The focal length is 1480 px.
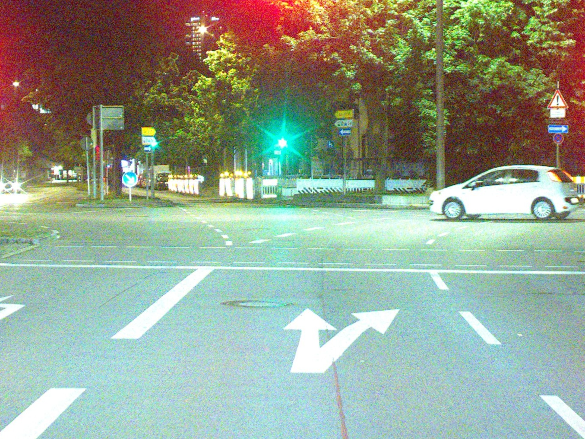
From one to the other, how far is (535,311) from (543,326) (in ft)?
5.03

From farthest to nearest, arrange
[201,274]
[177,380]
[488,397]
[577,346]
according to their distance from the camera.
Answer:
1. [201,274]
2. [577,346]
3. [177,380]
4. [488,397]

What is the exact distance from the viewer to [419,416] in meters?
9.42

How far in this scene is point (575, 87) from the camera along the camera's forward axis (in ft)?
202

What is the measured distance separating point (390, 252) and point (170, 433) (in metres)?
18.8

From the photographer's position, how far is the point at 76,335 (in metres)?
13.8

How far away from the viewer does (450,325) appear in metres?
15.0

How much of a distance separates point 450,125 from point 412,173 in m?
13.7

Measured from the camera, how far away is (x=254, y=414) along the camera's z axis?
958 cm

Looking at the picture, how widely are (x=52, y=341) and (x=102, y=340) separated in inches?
18.0

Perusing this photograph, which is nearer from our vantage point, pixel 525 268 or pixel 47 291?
pixel 47 291

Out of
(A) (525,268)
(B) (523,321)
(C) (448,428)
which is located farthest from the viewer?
(A) (525,268)

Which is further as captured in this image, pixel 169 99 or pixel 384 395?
pixel 169 99

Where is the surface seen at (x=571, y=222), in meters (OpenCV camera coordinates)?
(7.19, 0.09, 38.21)

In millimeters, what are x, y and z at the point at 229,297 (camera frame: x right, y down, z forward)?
(-752, 932, 17824)

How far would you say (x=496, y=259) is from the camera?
84.5 ft

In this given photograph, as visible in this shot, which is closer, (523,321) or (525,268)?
(523,321)

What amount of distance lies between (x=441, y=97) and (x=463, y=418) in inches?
2007

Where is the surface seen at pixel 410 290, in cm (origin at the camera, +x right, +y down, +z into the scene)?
(152, 91, 1914)

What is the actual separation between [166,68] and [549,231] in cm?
4482

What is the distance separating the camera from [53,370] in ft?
37.4

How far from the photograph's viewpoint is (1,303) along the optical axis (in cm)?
1686

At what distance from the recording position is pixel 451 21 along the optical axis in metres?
55.2
